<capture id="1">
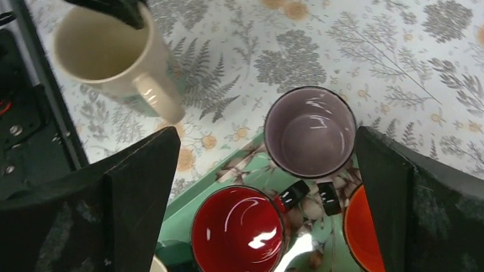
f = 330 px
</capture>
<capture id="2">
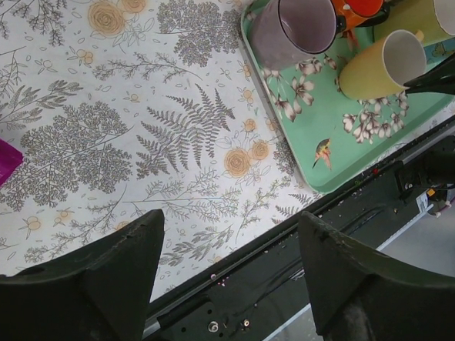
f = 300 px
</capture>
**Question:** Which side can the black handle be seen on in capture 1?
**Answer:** Right.

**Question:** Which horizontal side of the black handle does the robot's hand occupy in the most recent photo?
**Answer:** Left.

